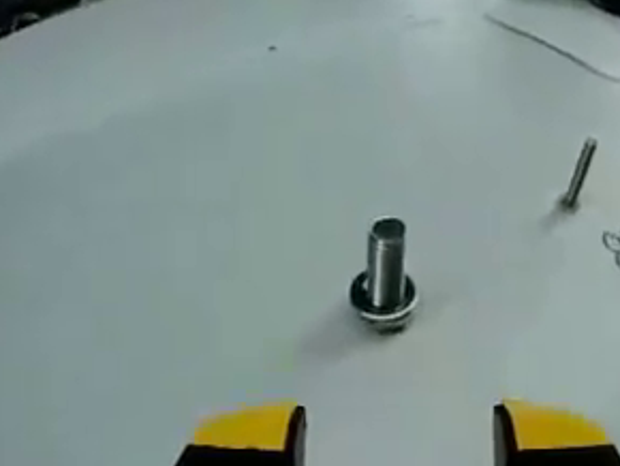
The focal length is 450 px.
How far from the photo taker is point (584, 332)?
22.9 cm

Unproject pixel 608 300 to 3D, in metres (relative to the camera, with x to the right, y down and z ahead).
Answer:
(0.188, 0.046, 0.242)

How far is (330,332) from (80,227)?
0.22 meters

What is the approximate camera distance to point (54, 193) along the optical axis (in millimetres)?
365

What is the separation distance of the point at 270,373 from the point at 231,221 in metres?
0.12

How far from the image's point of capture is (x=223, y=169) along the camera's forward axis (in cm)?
36.6

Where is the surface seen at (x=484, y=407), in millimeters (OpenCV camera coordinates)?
(86, 92, 210)

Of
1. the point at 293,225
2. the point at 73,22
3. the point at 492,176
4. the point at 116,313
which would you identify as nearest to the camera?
the point at 116,313

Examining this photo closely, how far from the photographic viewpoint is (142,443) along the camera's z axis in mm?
211

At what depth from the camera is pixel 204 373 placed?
0.24 m

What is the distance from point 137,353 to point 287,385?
0.09 meters

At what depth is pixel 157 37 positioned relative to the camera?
612 millimetres

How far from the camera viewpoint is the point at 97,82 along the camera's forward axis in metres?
0.52

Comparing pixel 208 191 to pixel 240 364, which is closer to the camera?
pixel 240 364

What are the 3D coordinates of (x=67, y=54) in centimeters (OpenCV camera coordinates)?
(-40.6, -27.4, 61.9)

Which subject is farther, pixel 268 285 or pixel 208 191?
pixel 208 191

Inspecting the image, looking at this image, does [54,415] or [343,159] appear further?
[343,159]

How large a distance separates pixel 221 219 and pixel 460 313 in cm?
17.8

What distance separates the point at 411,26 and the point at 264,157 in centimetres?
35.0

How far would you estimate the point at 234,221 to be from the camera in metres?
0.32

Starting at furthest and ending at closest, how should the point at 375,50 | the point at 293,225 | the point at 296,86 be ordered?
the point at 375,50 → the point at 296,86 → the point at 293,225

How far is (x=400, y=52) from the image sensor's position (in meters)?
0.51

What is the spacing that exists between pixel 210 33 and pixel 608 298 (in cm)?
59.2
